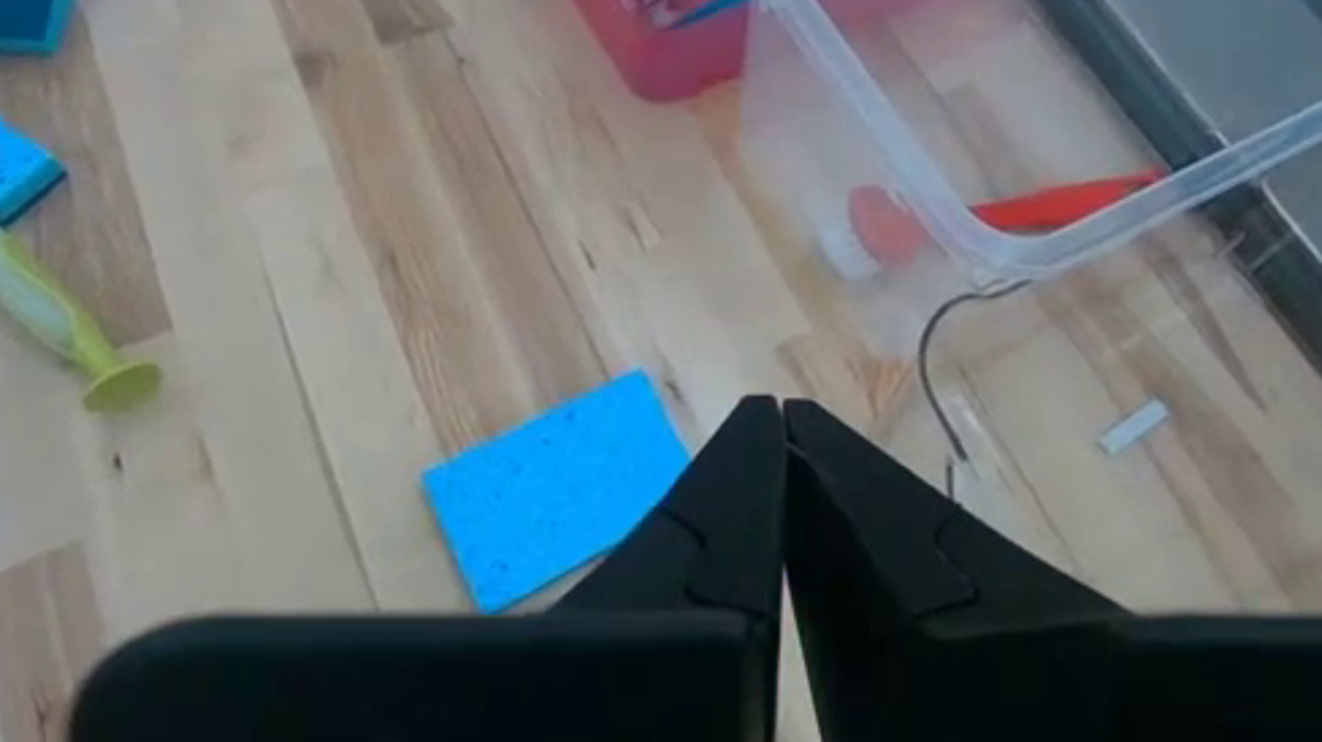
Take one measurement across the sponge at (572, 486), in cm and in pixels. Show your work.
True size ≈ 10.3 cm
Opposite edges: (448, 547), (678, 436)
Apparent size = √((678 − 448)² + (547 − 436)²) = 255 px
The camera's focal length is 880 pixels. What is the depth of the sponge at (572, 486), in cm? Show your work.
Depth = focal length × true size ÷ apparent size = 880 × 10.3 ÷ 255 = 35.5 cm
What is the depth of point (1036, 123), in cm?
48.1
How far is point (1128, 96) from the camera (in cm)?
48.3
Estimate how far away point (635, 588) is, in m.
0.062
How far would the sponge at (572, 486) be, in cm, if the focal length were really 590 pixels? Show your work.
Depth = focal length × true size ÷ apparent size = 590 × 10.3 ÷ 255 = 23.8 cm
